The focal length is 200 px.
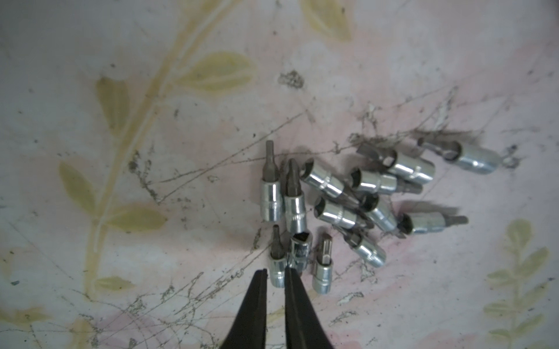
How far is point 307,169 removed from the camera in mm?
85

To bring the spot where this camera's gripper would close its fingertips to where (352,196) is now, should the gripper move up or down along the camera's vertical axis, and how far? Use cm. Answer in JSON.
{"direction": "up", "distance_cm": 3.9}

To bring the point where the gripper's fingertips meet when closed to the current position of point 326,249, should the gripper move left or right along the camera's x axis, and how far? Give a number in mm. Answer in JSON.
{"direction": "right", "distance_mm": 26}

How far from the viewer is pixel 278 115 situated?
82 millimetres

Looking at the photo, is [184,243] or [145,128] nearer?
[145,128]

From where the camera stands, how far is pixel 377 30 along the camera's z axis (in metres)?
0.07

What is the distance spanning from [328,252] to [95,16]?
0.13 meters

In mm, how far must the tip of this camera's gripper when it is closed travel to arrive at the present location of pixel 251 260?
22

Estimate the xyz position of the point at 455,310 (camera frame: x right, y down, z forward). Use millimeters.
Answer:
(125, 91, 136)

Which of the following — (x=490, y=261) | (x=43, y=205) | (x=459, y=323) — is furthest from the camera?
(x=459, y=323)

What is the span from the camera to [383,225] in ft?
0.31

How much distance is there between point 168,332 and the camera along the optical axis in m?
0.13

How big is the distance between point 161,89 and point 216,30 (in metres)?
0.03

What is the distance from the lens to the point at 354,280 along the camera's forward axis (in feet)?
0.40

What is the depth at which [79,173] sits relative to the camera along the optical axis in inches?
3.47

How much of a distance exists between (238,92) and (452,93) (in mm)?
88

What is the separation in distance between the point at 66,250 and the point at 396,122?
175 millimetres

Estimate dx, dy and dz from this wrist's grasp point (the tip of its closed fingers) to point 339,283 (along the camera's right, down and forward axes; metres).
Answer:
(0.039, 0.015, 0.026)

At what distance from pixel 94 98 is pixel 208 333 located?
0.15 meters

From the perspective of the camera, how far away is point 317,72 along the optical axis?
76 millimetres

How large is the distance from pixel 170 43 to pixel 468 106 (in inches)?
4.79

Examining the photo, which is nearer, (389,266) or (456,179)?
(456,179)

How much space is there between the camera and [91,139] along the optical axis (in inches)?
3.26

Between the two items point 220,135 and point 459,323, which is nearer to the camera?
point 220,135

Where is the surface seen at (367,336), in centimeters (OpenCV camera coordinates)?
(6.7, 11.5, 14.4)

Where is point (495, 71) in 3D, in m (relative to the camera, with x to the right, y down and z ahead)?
(0.088, -0.037, 0.078)

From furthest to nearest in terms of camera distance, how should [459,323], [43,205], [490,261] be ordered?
1. [459,323]
2. [490,261]
3. [43,205]
